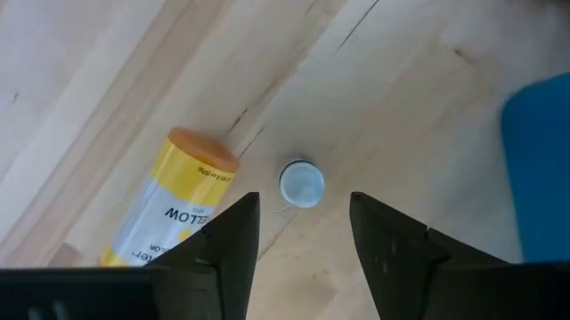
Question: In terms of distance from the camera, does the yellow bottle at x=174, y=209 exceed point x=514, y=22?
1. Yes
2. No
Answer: 2

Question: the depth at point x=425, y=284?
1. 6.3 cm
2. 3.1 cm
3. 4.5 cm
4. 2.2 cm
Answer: 1

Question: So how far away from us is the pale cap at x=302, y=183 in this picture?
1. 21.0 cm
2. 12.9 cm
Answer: 2

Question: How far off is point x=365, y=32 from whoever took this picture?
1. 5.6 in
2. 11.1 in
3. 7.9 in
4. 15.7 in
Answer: 1

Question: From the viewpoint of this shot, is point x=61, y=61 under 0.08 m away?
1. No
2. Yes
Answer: 1

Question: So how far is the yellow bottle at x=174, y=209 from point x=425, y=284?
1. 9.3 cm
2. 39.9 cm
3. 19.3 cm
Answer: 1

